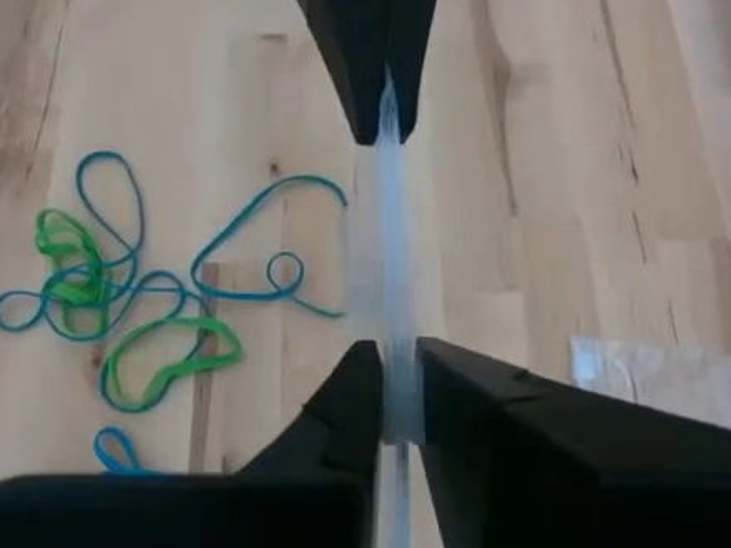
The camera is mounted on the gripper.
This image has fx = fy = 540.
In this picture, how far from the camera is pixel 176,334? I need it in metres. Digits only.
0.275
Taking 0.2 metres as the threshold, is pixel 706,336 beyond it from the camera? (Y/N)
Y
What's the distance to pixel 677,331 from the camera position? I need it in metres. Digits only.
0.307
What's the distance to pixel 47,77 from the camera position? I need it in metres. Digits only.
0.314
